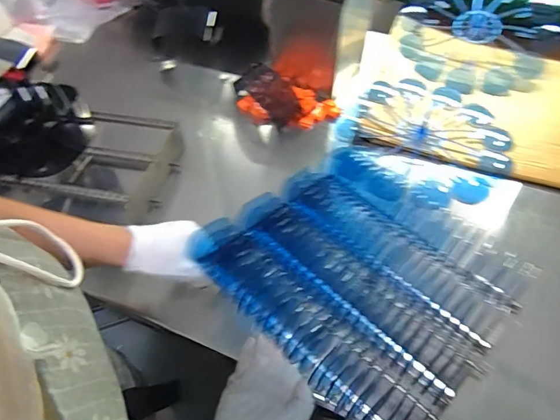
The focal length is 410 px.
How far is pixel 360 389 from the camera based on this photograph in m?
0.42

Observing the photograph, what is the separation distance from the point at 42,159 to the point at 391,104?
0.63 metres

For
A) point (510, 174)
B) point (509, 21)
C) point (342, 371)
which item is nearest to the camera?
point (342, 371)

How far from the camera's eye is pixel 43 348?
0.25 m

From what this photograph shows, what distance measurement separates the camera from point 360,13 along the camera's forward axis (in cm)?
97.4

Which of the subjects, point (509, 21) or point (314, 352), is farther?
point (509, 21)

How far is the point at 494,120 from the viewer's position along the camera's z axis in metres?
0.81

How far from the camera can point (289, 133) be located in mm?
800

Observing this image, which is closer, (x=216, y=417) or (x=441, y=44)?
(x=216, y=417)

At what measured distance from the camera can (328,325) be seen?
46.5cm

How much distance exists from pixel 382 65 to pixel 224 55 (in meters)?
0.35

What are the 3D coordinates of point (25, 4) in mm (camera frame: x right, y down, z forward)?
(-631, -511, 1031)

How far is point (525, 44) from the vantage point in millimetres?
865

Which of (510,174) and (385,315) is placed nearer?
(385,315)

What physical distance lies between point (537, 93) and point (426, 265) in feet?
1.84

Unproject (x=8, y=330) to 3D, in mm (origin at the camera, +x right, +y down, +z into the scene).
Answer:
(-155, 69, 238)

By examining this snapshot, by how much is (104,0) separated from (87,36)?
155 mm

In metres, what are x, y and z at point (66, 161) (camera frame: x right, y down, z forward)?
(-0.344, -0.078, 0.672)

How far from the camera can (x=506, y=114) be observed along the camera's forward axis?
80.7 centimetres

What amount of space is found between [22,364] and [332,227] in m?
0.38

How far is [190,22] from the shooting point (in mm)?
915

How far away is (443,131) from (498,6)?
364mm

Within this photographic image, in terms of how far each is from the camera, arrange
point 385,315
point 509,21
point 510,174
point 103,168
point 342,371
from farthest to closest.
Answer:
point 509,21
point 103,168
point 510,174
point 385,315
point 342,371
